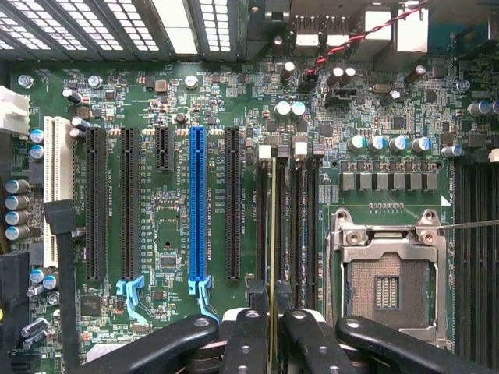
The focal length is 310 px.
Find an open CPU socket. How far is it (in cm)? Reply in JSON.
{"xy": [388, 281], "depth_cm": 19.0}
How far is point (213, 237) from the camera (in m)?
0.189
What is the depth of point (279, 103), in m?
0.184
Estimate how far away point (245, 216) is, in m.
0.190
